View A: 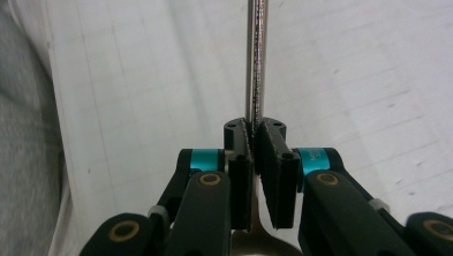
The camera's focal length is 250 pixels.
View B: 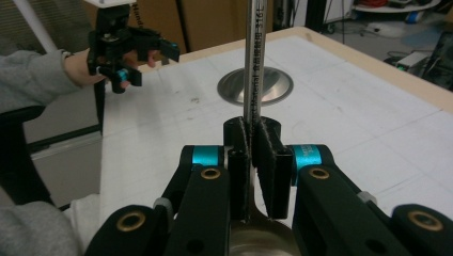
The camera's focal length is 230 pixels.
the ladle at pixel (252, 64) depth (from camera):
9 centimeters
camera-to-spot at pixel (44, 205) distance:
37 centimeters
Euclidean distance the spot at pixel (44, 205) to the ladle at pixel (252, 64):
44 centimeters
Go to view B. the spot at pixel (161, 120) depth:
40 centimeters
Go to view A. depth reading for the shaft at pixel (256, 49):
9 centimeters
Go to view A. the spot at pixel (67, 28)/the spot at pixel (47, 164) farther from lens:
the spot at pixel (47, 164)
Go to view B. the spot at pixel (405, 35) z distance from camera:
208 centimeters
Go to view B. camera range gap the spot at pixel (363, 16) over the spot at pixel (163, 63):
190 centimeters
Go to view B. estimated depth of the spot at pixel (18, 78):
37 centimeters
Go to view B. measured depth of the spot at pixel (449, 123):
33 centimeters
